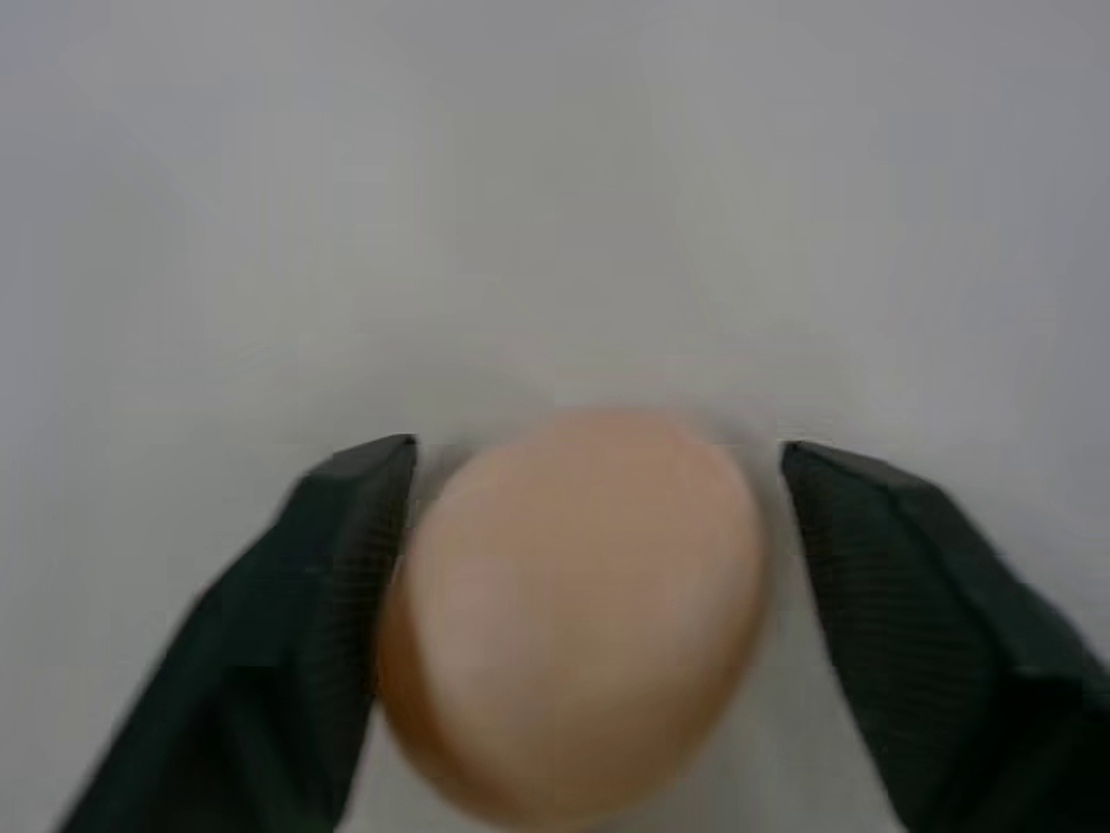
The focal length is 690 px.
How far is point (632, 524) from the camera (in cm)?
7.7
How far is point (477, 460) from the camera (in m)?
0.091
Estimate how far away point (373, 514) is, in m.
0.084
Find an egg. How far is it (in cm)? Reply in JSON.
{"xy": [568, 629], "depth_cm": 7.1}
